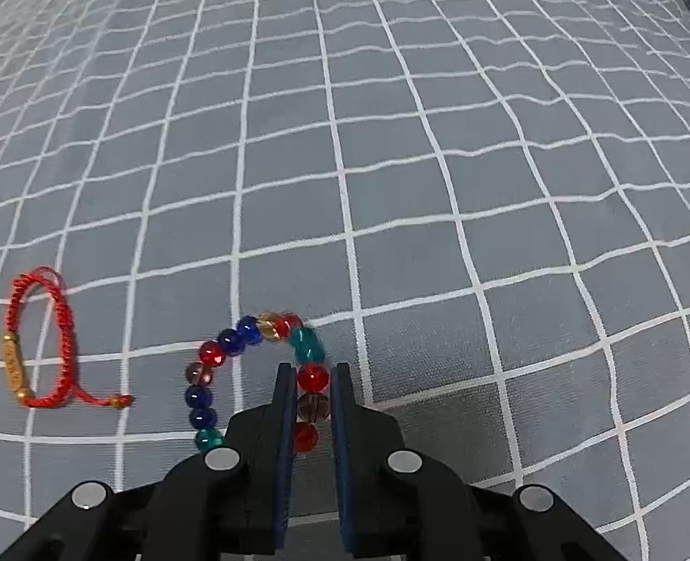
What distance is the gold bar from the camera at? 152 millimeters
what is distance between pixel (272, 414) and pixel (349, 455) 22 millimeters
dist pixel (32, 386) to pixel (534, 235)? 235 millimeters
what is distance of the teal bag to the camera not found
